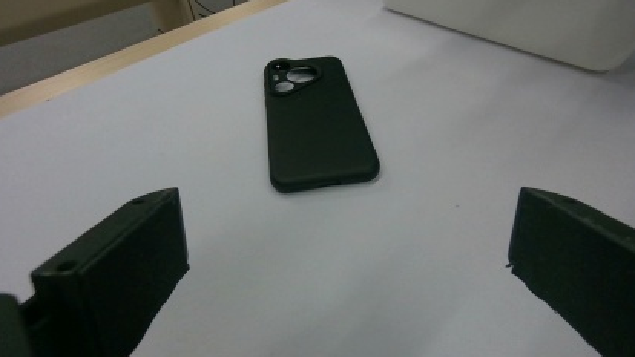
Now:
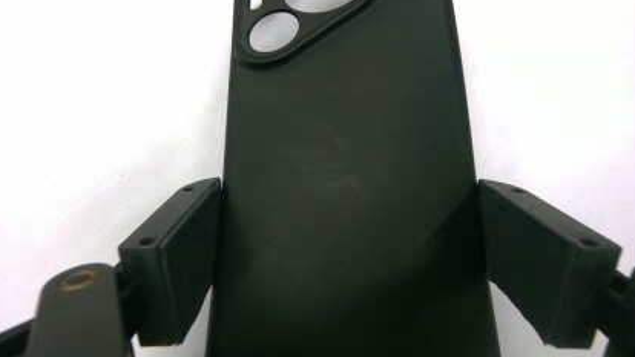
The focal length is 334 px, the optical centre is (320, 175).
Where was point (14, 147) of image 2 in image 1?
[172, 118]
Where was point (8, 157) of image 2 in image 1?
[170, 121]
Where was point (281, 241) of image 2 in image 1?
[293, 130]
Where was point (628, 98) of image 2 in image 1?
[449, 93]
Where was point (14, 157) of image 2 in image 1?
[173, 121]
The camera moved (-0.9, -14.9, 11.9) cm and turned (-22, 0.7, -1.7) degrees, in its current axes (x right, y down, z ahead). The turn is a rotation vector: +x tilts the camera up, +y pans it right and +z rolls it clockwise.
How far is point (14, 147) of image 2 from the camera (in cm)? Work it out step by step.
Match in image 1: (172, 118)
Lens distortion: small
With the camera's turn undone = (172, 118) rotated by (22, -0.7, 1.7) degrees = (147, -38)
Shift in y = -38 - 147 = -185 px
Pixels from centre = -38 - 175 = -213 px
Depth = (focal length · move down - pixels from centre · move ahead) / shift = (334 · (-14.9) - (-213) · 11.9) / (-185) = (-4976.6 - (-2534.7)) / (-185) = -2441.9 / (-185) = 13.2 cm
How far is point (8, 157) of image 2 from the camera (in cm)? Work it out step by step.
Match in image 1: (170, 121)
Lens distortion: small
With the camera's turn undone = (170, 121) rotated by (22, -0.7, 1.7) degrees = (145, -34)
Shift in y = -34 - 157 = -191 px
Pixels from centre = -34 - 175 = -209 px
Depth = (focal length · move down - pixels from centre · move ahead) / shift = (334 · (-14.9) - (-209) · 11.9) / (-191) = (-4976.6 - (-2487.1)) / (-191) = -2489.5 / (-191) = 13.0 cm
